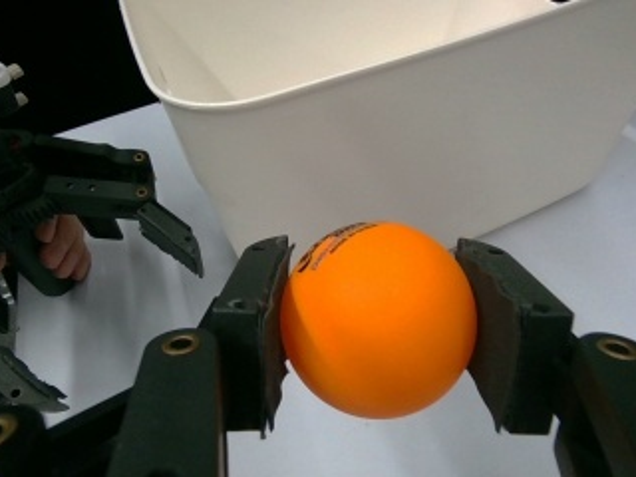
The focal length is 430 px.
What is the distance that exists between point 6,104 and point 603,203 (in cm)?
33.3

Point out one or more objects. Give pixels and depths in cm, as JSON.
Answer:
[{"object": "orange ball", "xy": [376, 320], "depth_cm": 7.3}]

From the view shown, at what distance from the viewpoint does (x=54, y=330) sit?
0.270 meters

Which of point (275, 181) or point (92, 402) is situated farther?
point (92, 402)

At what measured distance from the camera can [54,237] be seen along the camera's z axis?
239mm

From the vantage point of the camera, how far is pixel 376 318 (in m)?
0.073

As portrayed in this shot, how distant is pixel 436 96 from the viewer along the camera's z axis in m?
0.162

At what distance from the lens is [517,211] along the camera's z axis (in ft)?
0.854

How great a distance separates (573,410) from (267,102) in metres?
0.115

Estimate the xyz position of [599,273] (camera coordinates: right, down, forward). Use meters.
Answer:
(0.165, 0.020, 0.247)

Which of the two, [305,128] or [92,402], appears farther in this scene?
[92,402]

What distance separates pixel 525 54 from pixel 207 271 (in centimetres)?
21.5

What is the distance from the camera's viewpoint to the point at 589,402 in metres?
0.060

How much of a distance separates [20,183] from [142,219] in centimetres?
5.7

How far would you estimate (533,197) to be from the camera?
0.255 m

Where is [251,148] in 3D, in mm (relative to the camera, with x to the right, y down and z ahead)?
(-23, -32, 153)

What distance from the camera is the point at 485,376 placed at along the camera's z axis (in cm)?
8.1
